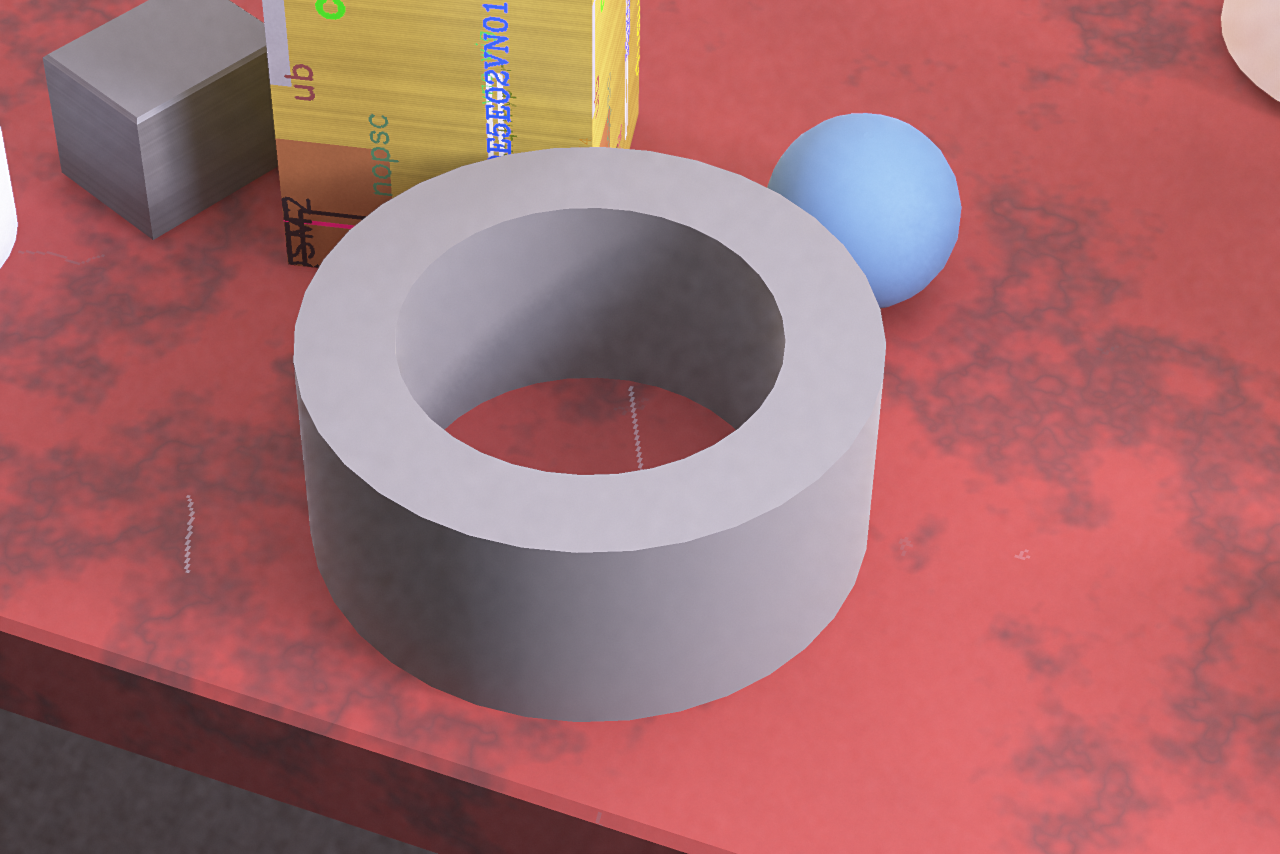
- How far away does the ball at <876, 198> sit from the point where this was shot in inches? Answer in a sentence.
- Along the camera's viewing axis, the ball at <876, 198> is 24.0 in out.
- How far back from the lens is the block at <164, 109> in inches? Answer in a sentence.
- Along the camera's viewing axis, the block at <164, 109> is 25.0 in out.
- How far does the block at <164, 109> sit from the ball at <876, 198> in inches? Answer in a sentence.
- A string stretched from the ball at <876, 198> to the block at <164, 109> would measure 6.2 in.
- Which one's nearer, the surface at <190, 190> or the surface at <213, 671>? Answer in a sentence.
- Comparing the surface at <190, 190> and the surface at <213, 671>, the smaller distance from the camera belongs to the surface at <213, 671>.
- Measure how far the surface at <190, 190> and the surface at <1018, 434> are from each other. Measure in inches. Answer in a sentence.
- The surface at <190, 190> and the surface at <1018, 434> are 7.6 in apart.
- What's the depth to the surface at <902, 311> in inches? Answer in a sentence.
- Measured from the camera, the surface at <902, 311> is 25.2 in away.
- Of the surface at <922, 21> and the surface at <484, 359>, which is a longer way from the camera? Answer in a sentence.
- Between the surface at <922, 21> and the surface at <484, 359>, the more distant from the lens is the surface at <922, 21>.
